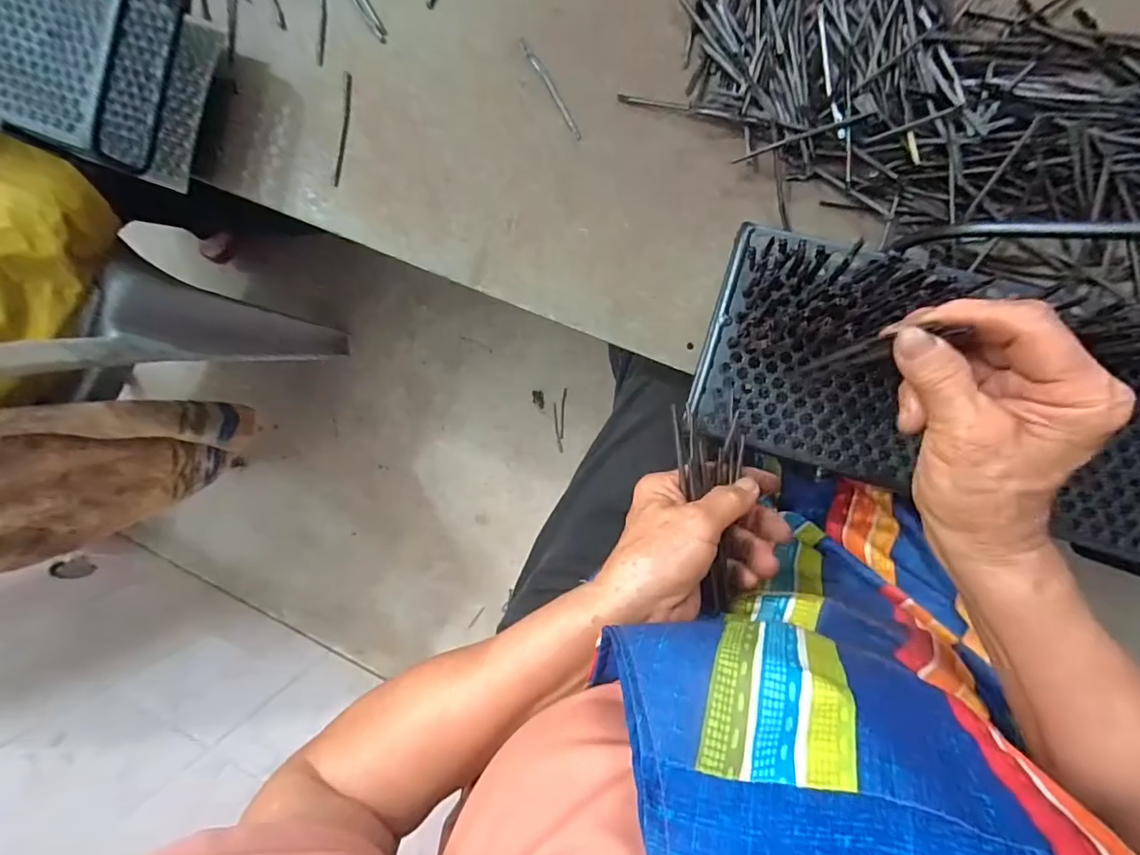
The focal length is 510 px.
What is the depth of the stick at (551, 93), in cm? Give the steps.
Edge pixels: (521, 38), (581, 139)
True size ≈ 9.8 cm
Size in the image = √((581 - 521)² + (139 - 38)²) = 117 px
Distance = focal length · true size / size in the image = 510 · 9.8 / 117 = 42.7 cm
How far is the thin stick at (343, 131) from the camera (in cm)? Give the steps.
Edge pixels: (350, 73), (337, 187)
True size ≈ 10.3 cm
Size in the image = √((350 - 337)² + (187 - 73)²) = 115 px
Distance = focal length · true size / size in the image = 510 · 10.3 / 115 = 45.7 cm
